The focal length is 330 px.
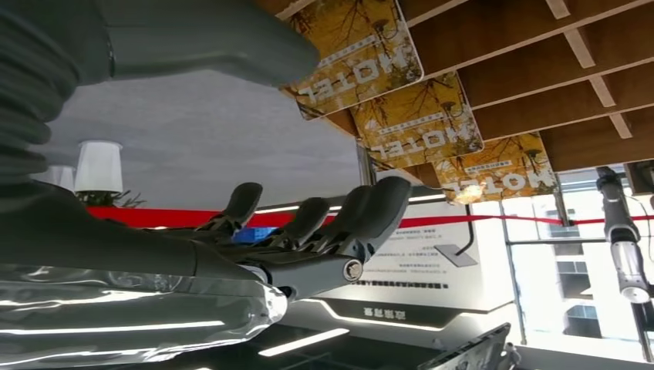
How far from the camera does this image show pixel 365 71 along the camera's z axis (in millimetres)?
140

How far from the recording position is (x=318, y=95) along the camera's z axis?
0.504 feet

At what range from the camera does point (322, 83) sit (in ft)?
0.49
